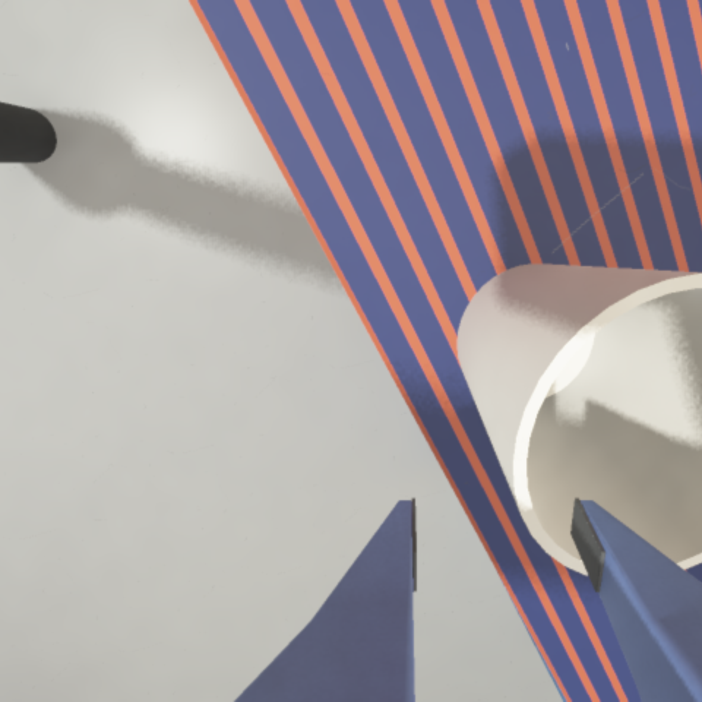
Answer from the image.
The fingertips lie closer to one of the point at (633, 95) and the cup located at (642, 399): the cup located at (642, 399).
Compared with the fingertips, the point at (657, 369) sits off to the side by 2.4 inches to the right.
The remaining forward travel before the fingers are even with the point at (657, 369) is 2.5 inches.
